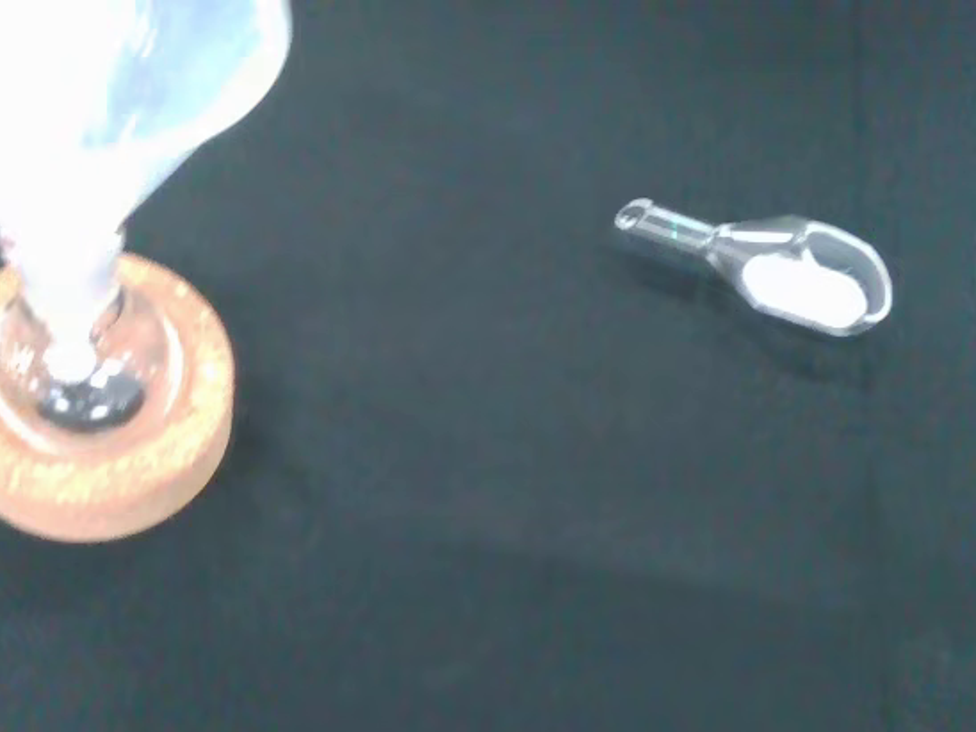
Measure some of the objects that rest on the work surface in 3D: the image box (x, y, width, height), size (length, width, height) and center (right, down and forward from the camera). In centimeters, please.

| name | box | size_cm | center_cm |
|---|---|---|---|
| glass weighing funnel | [614, 199, 278, 138] | [10.8, 3.2, 1.9] | [10.1, -4.0, 40.8] |

